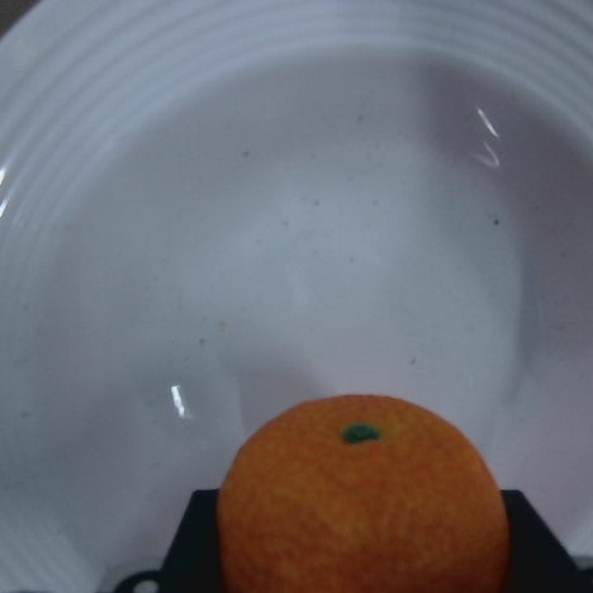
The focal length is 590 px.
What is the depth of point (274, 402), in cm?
16.5
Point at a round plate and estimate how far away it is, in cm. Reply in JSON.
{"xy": [190, 218], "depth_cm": 13.8}
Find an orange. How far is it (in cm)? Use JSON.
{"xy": [359, 503], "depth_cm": 11.5}
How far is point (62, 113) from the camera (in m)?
0.115
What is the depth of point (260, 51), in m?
0.117
